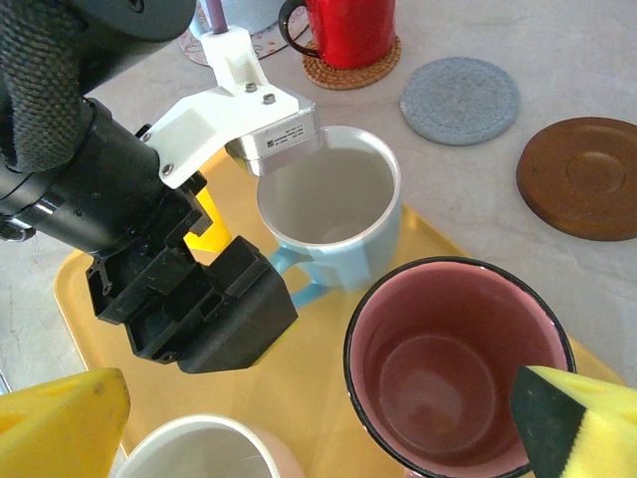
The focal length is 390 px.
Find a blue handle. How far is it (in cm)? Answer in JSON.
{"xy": [284, 258], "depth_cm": 21.4}
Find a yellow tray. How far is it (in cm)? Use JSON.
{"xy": [293, 393], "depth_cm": 27.1}
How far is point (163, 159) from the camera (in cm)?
17.0
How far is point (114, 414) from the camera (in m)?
0.09
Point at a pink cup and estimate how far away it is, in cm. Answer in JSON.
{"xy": [441, 336], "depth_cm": 26.1}
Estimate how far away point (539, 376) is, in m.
0.08
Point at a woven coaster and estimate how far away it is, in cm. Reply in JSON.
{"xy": [323, 75], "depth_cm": 41.1}
